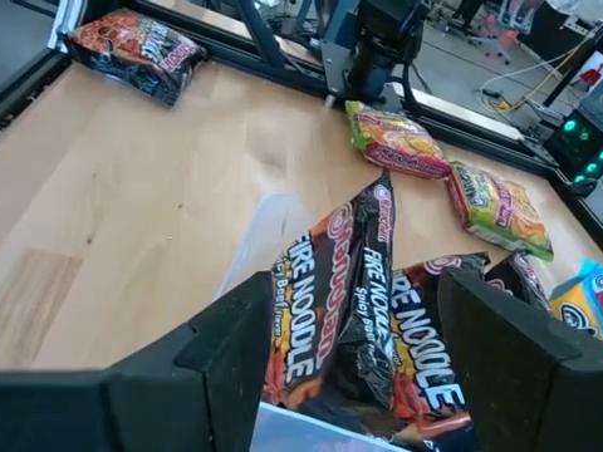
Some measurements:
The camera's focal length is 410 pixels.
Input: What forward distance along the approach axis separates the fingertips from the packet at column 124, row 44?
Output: 358 millimeters
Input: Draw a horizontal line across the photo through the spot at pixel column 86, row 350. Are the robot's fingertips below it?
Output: no
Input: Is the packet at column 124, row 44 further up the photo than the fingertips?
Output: yes
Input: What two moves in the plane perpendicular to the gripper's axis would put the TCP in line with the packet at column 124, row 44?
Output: 203 millimeters left, then 82 millimeters up
